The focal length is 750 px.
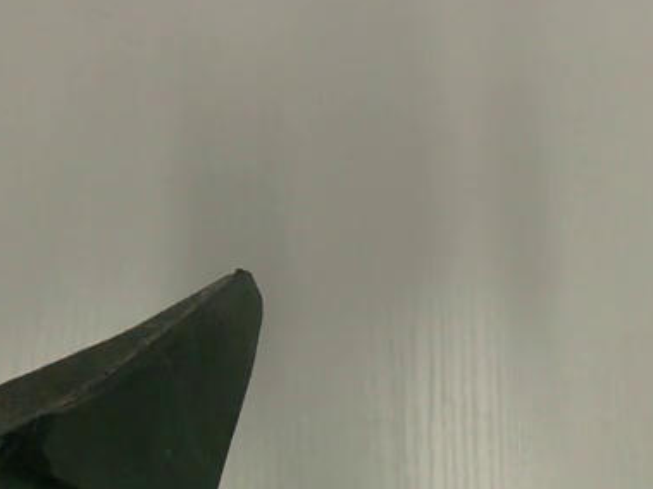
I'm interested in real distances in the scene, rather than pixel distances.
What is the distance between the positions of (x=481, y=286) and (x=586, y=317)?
0.172ft

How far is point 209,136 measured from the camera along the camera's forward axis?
313 millimetres

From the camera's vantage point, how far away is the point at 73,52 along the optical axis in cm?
31.1

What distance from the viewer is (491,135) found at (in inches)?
13.01

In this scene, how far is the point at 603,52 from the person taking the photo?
0.345m

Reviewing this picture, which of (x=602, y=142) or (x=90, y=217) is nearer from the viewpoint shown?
(x=90, y=217)

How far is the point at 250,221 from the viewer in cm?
31.1

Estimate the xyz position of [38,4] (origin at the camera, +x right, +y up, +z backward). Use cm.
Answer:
(-11.0, 9.4, -31.2)

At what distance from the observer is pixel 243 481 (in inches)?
11.73

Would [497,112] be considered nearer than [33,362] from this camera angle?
No

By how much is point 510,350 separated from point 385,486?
0.252 feet

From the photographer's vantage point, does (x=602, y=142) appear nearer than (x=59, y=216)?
No

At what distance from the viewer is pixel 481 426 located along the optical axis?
0.312 m

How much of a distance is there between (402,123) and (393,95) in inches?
0.51

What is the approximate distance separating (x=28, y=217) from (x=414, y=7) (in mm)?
180

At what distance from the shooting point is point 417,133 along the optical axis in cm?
32.5

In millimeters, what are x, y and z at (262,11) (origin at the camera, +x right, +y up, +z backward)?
(-26, 100, -324)

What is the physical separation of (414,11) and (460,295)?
131 mm

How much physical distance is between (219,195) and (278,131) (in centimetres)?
3.6

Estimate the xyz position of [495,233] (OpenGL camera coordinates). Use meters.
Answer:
(0.075, 0.005, -0.324)

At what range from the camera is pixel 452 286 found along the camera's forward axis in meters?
0.318
